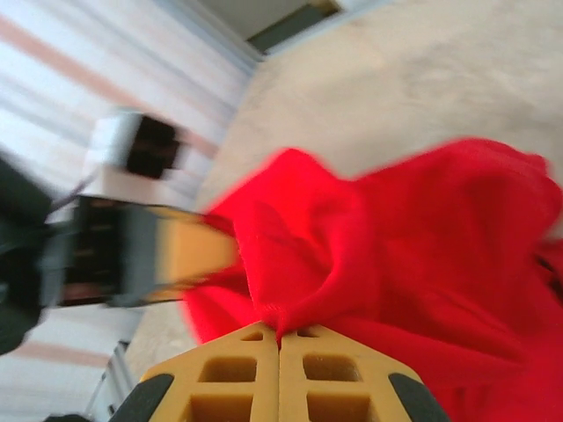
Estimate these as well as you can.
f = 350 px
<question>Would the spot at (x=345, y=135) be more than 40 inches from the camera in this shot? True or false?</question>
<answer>false</answer>
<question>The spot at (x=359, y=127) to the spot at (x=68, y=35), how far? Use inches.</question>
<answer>23.2</answer>
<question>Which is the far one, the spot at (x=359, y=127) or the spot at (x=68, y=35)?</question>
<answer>spot at (x=68, y=35)</answer>
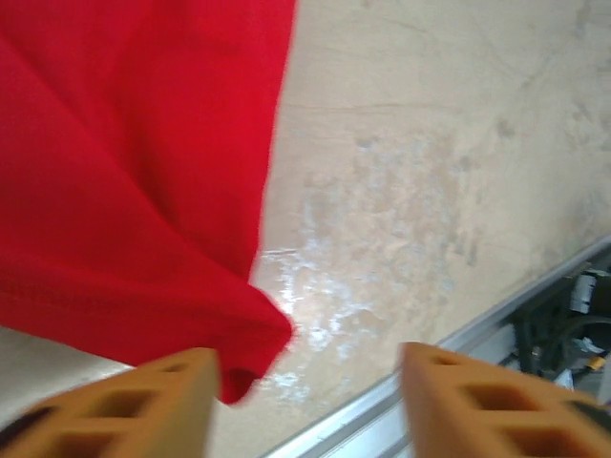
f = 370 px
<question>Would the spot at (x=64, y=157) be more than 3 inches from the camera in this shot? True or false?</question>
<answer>true</answer>
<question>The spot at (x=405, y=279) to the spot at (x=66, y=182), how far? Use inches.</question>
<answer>6.9</answer>
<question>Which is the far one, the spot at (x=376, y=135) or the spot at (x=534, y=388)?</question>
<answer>spot at (x=376, y=135)</answer>
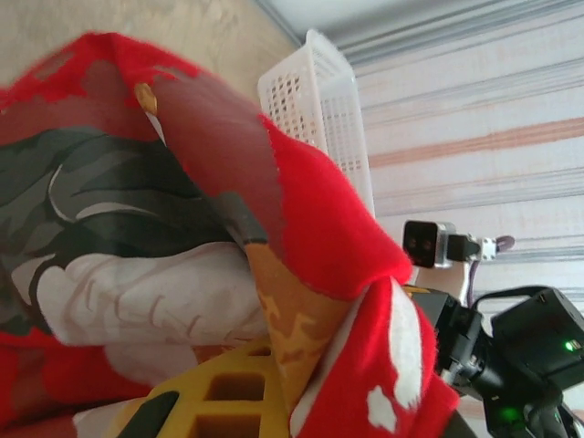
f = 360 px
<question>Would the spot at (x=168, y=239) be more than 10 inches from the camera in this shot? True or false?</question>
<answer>false</answer>
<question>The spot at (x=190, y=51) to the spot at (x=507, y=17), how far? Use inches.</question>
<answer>24.5</answer>
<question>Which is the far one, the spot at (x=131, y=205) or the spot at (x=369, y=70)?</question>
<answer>spot at (x=369, y=70)</answer>
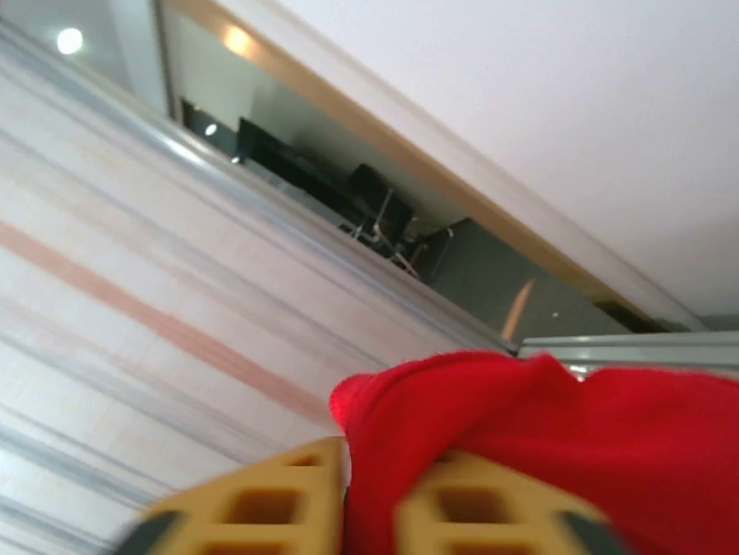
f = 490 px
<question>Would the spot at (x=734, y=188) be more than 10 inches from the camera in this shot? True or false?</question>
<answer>true</answer>
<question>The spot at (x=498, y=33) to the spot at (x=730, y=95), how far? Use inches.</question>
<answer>7.0</answer>
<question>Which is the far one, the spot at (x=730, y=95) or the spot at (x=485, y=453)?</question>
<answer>spot at (x=730, y=95)</answer>
